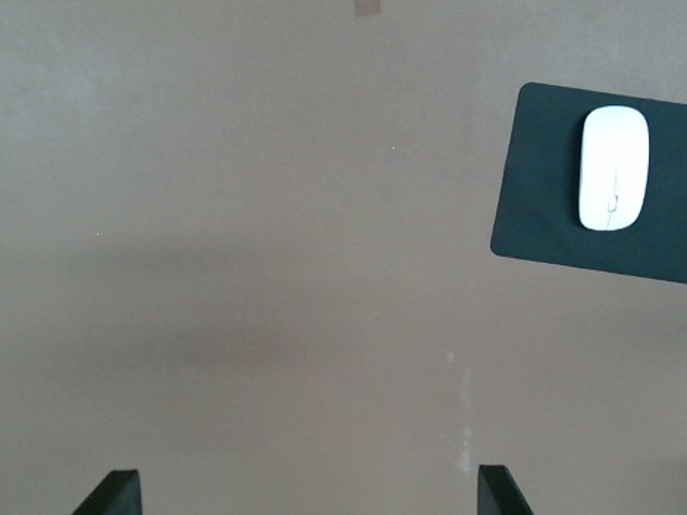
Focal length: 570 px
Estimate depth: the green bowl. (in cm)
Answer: No green bowl in this image.
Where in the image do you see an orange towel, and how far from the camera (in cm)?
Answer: Orange towel not visible.
